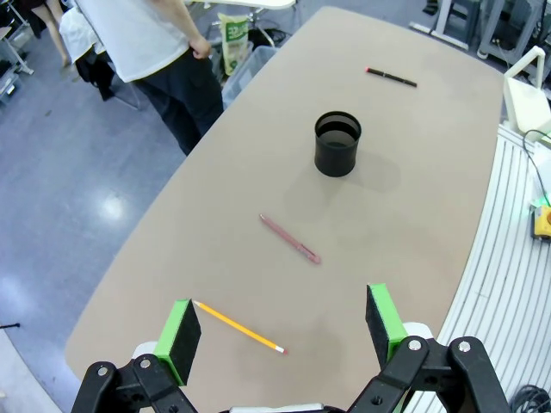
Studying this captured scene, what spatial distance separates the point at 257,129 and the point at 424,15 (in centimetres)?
261.7

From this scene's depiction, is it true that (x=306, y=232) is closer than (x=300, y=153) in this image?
Yes

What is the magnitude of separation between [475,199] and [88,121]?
257.7 centimetres

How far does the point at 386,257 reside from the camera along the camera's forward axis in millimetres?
529

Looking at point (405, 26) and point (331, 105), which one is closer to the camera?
point (331, 105)

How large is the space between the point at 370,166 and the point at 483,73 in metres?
0.498

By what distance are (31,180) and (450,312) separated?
281.7 cm

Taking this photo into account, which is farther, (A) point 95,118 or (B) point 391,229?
(A) point 95,118

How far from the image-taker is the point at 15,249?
1752mm

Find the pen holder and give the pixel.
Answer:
[336,143]

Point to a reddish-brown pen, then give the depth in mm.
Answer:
(290, 238), 559 mm

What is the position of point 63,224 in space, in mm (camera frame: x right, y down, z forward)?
(-1444, 85, 1765)

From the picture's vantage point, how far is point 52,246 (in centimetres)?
171.3

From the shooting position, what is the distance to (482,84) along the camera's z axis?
0.664m

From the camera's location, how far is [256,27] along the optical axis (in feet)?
6.859

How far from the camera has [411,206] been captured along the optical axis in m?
0.560

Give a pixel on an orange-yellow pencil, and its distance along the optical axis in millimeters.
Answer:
(238, 327), 504 millimeters

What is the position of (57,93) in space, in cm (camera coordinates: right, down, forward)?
(-218.7, -118.4, 239.8)

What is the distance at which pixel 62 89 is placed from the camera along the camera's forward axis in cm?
240.4

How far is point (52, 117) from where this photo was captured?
88.68 inches
